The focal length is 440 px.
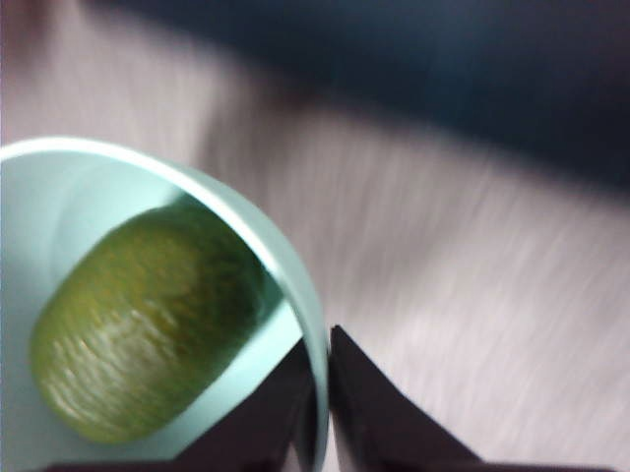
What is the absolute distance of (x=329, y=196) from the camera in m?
0.189

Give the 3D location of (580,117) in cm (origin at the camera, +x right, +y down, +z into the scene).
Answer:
(9.4, -4.3, 16.3)

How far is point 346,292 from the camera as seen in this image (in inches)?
7.63

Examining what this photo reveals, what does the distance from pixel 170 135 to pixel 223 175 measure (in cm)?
3.0

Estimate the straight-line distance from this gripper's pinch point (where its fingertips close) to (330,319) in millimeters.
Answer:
74

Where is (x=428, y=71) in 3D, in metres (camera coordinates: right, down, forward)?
(0.040, -0.063, 0.170)

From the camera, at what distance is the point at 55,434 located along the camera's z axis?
0.130 metres

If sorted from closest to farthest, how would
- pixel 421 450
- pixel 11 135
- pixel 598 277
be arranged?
1. pixel 421 450
2. pixel 598 277
3. pixel 11 135

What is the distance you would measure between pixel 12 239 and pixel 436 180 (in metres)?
0.146

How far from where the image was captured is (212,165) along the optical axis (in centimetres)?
19.7

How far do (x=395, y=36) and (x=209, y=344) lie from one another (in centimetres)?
13.1

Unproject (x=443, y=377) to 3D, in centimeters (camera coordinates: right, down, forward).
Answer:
(5.2, 6.1, 19.1)

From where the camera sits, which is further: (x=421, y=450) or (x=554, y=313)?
(x=554, y=313)

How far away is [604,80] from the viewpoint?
0.522ft

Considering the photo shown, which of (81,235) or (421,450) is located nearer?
(421,450)

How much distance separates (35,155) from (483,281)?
159 mm

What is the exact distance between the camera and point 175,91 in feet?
0.639

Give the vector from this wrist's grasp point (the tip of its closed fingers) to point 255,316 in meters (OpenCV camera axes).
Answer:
(-0.021, -0.005, 0.010)

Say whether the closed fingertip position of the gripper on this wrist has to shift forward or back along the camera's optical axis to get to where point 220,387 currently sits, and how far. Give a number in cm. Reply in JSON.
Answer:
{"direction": "forward", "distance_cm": 2.6}

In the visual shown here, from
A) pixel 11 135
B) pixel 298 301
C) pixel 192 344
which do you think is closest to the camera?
pixel 298 301

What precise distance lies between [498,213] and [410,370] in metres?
0.076

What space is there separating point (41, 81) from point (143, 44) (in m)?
0.055

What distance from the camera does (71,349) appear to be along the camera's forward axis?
0.111 meters

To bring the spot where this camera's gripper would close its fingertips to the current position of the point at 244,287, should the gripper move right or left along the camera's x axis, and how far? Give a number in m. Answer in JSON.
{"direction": "left", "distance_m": 0.023}

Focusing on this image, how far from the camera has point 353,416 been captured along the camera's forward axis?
0.267ft

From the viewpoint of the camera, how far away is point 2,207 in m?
0.120

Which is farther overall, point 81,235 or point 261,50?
point 261,50
